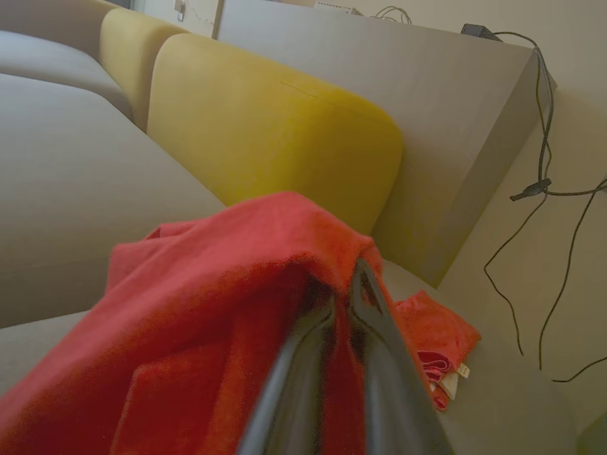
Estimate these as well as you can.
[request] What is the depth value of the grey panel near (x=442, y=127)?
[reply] Roughly 0.717 metres.
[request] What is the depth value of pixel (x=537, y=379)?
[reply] Roughly 0.473 metres.
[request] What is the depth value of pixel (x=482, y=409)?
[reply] Roughly 0.372 metres.
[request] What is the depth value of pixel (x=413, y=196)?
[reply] Roughly 0.778 metres.
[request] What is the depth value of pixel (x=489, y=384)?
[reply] Roughly 0.420 metres.
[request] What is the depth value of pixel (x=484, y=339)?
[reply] Roughly 0.526 metres.
